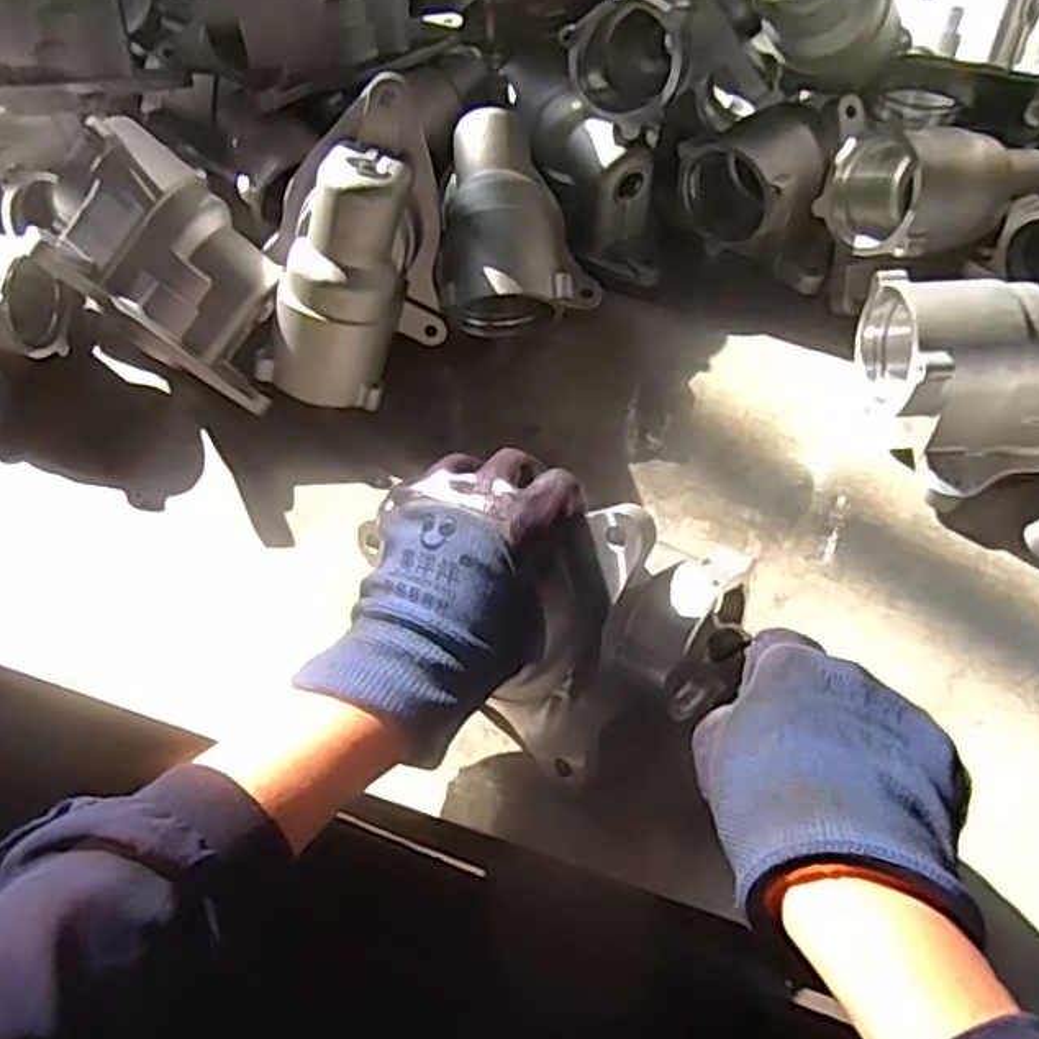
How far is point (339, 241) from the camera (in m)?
0.519
